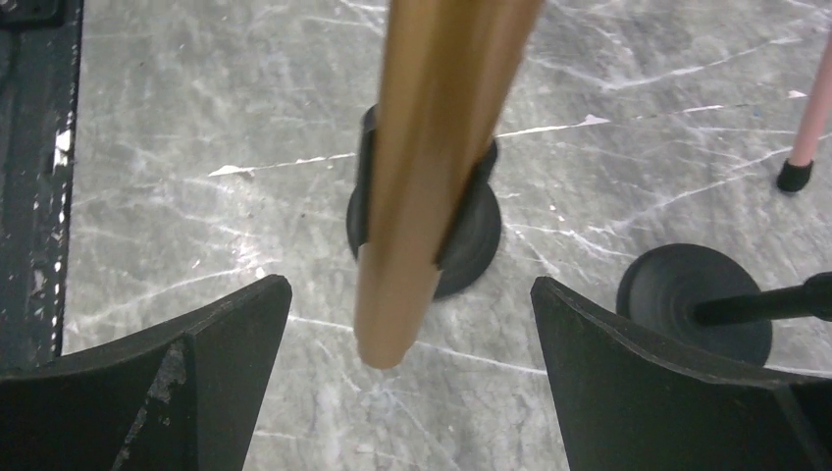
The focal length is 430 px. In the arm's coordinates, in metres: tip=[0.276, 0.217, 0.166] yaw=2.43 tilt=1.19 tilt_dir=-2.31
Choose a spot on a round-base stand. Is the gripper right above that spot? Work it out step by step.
Round-base stand: at (683, 275)
Going straight down, the gripper lands at: (407, 288)
Error right in the picture ≈ 0.203 m
Error up in the picture ≈ 0.038 m
Picture right, in the arm's axes = (cos(yaw), sin(yaw)) = (cos(2.43), sin(2.43)) = (-0.757, 0.653)
Picture up, in the arm's axes = (-sin(yaw), cos(yaw)) = (-0.653, -0.757)
Move = error right * picture right + error up * picture up = 0.203 * (-0.757, 0.653) + 0.038 * (-0.653, -0.757) = (-0.178, 0.104) m
New position = tip + move = (0.276, 0.217) + (-0.178, 0.104) = (0.098, 0.321) m
Distance to move = sqrt((-0.178)^2 + 0.104^2) = 0.206 m
Lined up (within 0.02 m)? 0.206 >= 0.02, so no
